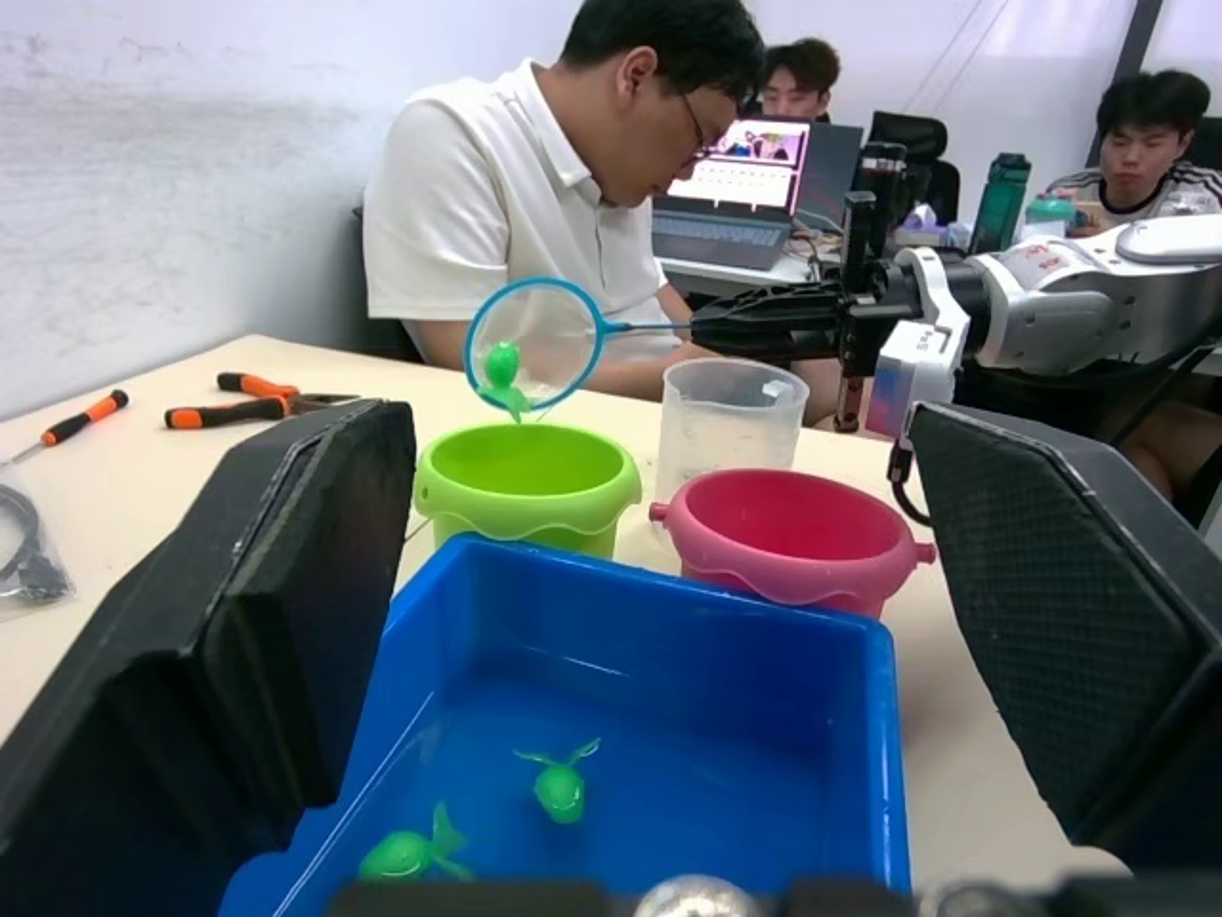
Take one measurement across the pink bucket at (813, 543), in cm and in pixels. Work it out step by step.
Real size ≈ 12.3 cm
Edges: (655, 504), (913, 568)
Size in pixels = √((913 - 655)² + (568 - 504)²) = 266 px
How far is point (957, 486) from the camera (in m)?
0.088
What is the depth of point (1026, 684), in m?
0.074
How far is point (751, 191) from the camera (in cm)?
150.6
